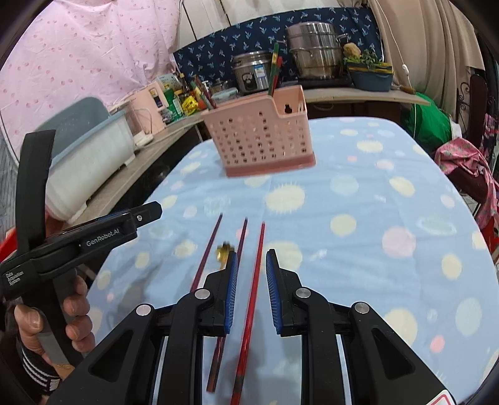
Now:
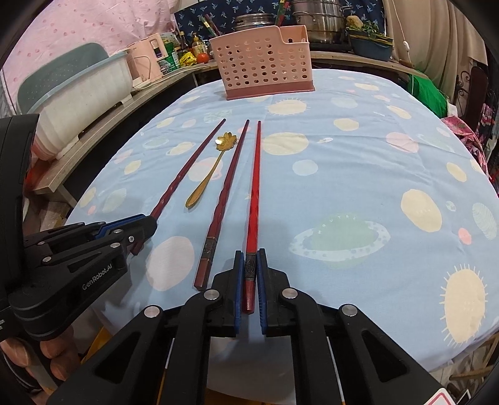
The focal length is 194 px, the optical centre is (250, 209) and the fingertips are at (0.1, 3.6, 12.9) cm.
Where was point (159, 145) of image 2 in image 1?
[164, 237]
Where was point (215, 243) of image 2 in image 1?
[219, 365]
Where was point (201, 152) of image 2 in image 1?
[204, 265]
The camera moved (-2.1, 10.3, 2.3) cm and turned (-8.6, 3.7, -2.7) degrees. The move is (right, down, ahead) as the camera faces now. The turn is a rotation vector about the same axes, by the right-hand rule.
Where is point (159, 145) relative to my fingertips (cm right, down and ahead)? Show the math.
Same point in image 1: (164, 237)
Lens distortion: too large to triangulate
Depth ≈ 28.6 cm
Right of the camera ≈ -15.3 cm
Down from the camera ≈ -10.7 cm
Offset = (right, down, depth) - fingertips = (-15.3, -10.7, 28.6) - (0.1, 3.6, 12.9) = (-15.4, -14.3, 15.7) cm
Between the fingers? no
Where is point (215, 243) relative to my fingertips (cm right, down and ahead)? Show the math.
Same point in image 1: (219, 365)
Lens distortion: too large to triangulate
Depth ≈ 14.1 cm
Right of the camera = (x - centre x) × depth / focal length = (215 - 250) × 14.1 / 194 = -2.5 cm
Down from the camera = (y - centre y) × depth / focal length = (243 - 209) × 14.1 / 194 = 2.5 cm
Offset = (right, down, depth) - fingertips = (-2.5, 2.5, 14.1) - (0.1, 3.6, 12.9) = (-2.6, -1.1, 1.2) cm
Between the fingers? maybe
